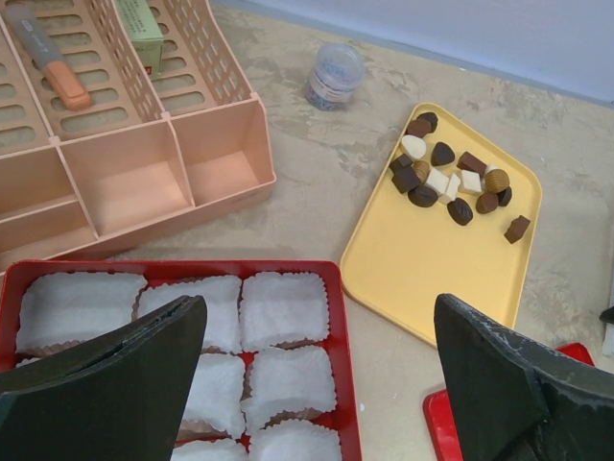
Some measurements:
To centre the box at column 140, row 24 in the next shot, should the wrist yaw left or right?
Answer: Left.
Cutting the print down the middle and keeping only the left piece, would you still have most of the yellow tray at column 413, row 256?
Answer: No.
